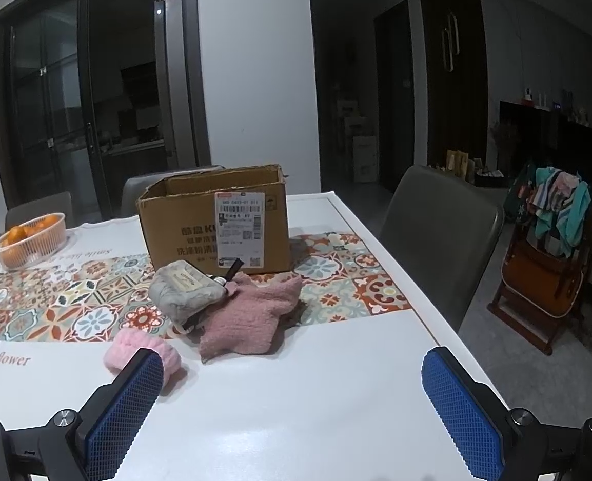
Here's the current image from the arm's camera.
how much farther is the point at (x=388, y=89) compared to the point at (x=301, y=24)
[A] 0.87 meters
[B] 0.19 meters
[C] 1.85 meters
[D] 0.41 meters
C

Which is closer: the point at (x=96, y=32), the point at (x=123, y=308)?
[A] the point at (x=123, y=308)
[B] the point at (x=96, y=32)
A

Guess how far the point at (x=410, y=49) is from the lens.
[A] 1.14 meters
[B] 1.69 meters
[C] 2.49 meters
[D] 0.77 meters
C

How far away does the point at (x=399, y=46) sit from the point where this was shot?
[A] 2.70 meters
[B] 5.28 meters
A

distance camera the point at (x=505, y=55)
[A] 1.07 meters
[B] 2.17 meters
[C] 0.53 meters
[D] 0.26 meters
B

